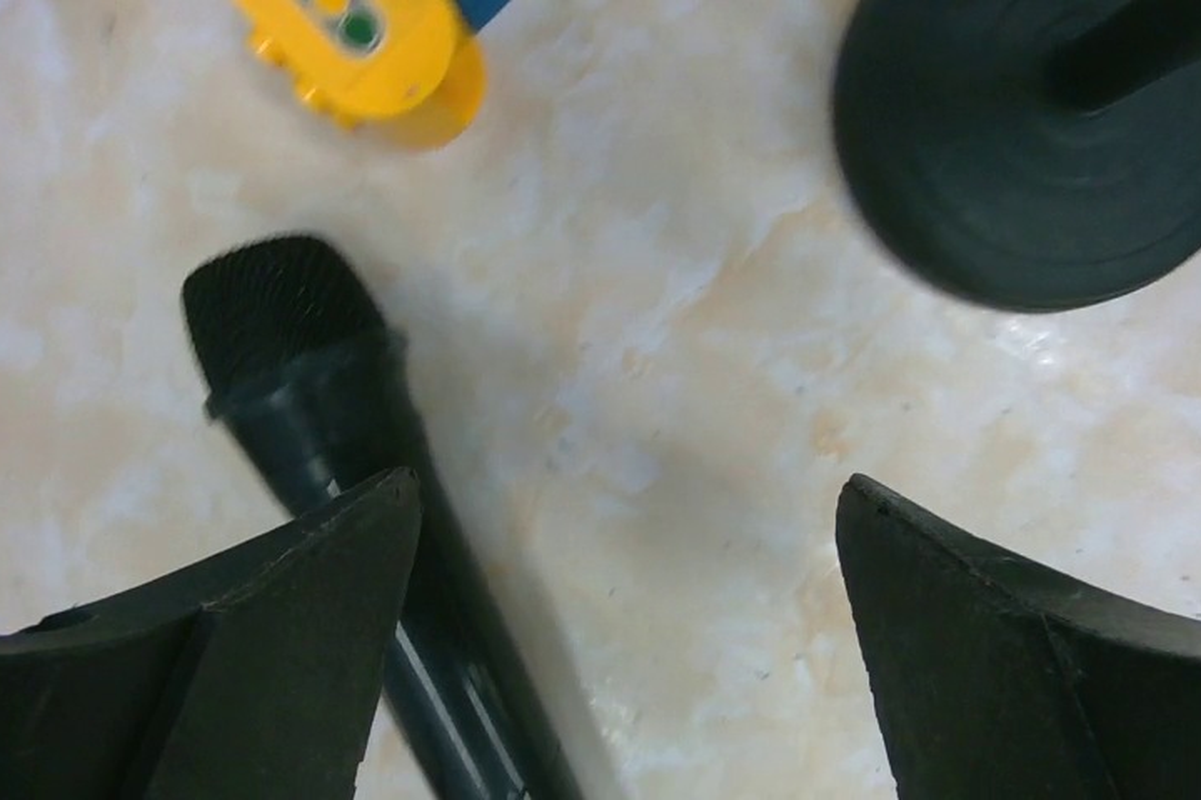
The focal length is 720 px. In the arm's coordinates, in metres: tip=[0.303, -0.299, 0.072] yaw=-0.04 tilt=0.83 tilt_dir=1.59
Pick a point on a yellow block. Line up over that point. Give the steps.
Yellow block: at (381, 57)
Spot straight below the gripper: (633, 461)
Gap right in the picture ≈ -0.057 m
Gap up in the picture ≈ 0.098 m
Picture right, in the arm's axes = (cos(yaw), sin(yaw)) = (cos(-0.04), sin(-0.04)) = (0.999, -0.040)
Picture up, in the arm's axes = (-sin(yaw), cos(yaw)) = (0.040, 0.999)
Move = gap right × picture right + gap up × picture up = -0.057 × (0.999, -0.040) + 0.098 × (0.040, 0.999) = (-0.053, 0.100) m
Goal = tip + move = (0.303, -0.299) + (-0.053, 0.100) = (0.250, -0.199) m
Distance to move = √((-0.053)² + 0.100²) = 0.113 m
Lined up before the move (within 0.02 m)? 0.113 ≥ 0.02, so no
